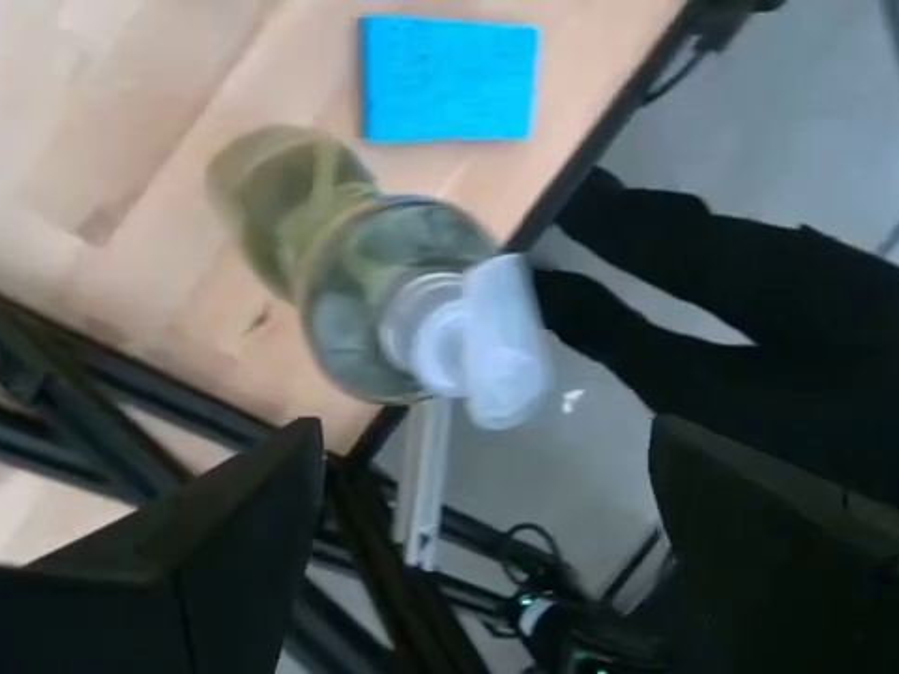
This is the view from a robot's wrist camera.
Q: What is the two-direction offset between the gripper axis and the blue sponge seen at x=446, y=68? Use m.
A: Left: 0.006m, then up: 0.085m.
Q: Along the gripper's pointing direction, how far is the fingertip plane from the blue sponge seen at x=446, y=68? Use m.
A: About 0.274m.
